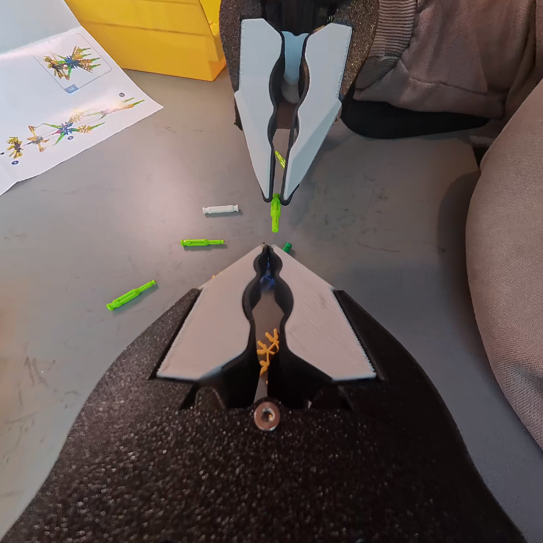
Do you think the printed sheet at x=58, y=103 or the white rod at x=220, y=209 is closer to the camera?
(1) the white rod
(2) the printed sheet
1
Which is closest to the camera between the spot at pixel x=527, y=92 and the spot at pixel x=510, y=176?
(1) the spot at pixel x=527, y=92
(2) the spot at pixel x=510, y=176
2
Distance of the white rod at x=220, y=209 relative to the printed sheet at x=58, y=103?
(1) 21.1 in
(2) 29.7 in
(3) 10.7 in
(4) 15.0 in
3
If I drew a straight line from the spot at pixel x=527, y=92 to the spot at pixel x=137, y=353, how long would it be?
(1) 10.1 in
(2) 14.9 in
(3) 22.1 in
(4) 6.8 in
2
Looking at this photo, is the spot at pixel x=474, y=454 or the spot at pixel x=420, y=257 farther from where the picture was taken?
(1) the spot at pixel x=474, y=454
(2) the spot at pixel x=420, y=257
2
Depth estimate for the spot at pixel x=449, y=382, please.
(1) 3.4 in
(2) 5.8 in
2
